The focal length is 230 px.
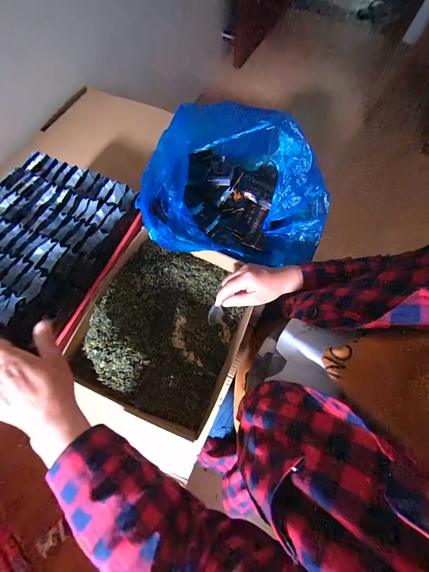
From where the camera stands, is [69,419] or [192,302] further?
[192,302]

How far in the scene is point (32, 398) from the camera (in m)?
0.278

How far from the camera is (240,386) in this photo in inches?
19.38

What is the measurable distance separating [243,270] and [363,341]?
0.220 meters

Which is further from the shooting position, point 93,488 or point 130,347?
point 130,347

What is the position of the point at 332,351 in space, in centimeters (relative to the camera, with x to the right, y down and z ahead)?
(11.9, 6.6, 23.4)

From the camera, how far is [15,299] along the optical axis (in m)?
0.382

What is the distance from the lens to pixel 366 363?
0.208m

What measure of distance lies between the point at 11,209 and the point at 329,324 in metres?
0.589

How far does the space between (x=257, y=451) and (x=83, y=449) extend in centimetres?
19.6

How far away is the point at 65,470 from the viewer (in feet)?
0.825

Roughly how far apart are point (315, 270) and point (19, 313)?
0.500 m

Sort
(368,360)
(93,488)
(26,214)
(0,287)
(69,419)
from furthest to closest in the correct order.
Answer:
(26,214), (0,287), (69,419), (93,488), (368,360)

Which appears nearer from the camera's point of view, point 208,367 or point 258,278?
point 258,278

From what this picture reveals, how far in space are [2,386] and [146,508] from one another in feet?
0.712

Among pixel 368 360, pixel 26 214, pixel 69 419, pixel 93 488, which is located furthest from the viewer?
pixel 26 214

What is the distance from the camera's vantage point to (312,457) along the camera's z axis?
19.9cm

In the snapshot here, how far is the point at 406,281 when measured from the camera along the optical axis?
24.1cm

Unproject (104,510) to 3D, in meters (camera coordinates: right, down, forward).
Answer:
(-0.114, 0.232, 0.240)

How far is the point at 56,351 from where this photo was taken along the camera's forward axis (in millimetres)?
318

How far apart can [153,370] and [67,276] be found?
227 mm

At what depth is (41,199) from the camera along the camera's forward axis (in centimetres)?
45.7

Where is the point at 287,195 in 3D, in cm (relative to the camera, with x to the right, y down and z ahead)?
(14.3, -17.7, 45.4)
